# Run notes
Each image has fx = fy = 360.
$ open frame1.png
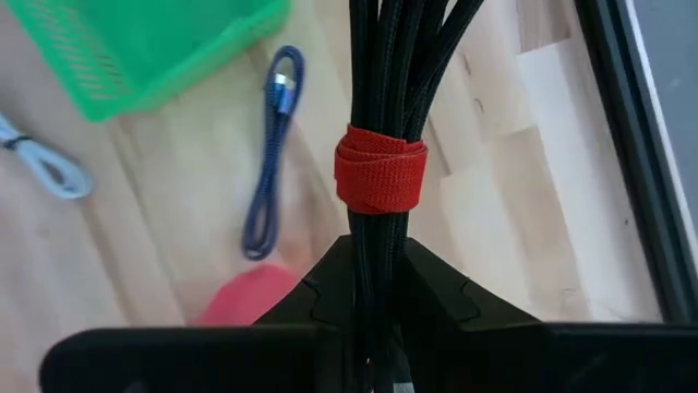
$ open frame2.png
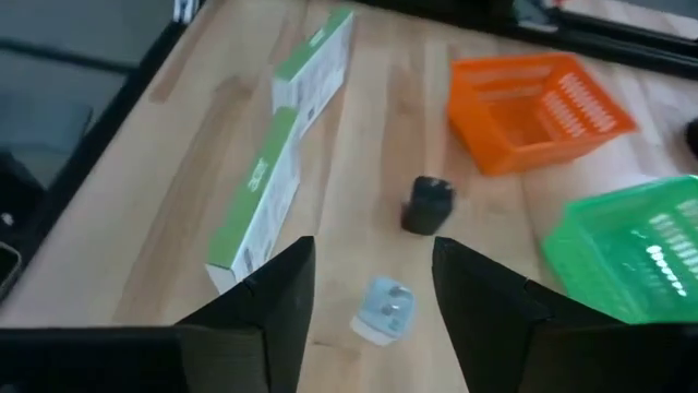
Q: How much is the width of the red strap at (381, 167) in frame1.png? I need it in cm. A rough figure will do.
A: 2
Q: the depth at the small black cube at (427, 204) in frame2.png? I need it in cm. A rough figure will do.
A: 27
